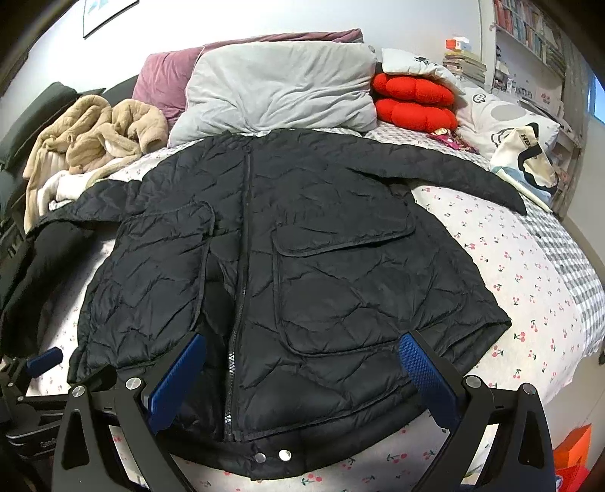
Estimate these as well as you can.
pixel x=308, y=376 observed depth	0.18 meters.
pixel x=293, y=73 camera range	0.67 meters.
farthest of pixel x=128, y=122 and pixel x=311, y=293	Pixel x=128, y=122.
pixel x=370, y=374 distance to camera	0.18 meters.
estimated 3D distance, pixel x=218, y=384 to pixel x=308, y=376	0.08 meters.
